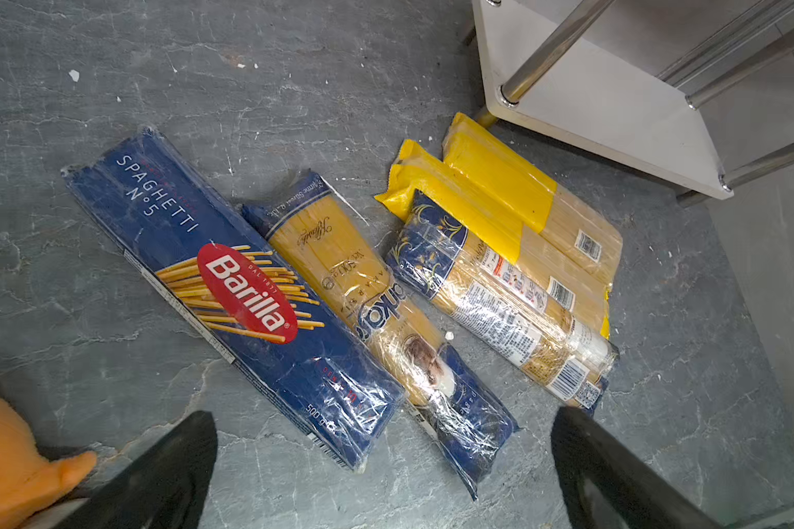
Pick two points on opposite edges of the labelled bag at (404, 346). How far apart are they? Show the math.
Actual size ≈ 25.9 cm
Edge pixels: (280, 194), (495, 457)
Size in pixels = sqrt((495 - 280)^2 + (457 - 194)^2) = 340 px
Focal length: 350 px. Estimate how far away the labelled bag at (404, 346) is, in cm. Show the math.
Depth = focal length * actual size / size in pixels = 350 * 25.9 / 340 = 26.7 cm
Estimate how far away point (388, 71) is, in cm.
42.7
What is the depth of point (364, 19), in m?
0.44
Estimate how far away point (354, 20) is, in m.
0.43
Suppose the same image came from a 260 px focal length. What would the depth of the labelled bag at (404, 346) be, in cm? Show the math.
Depth = focal length * actual size / size in pixels = 260 * 25.9 / 340 = 19.8 cm
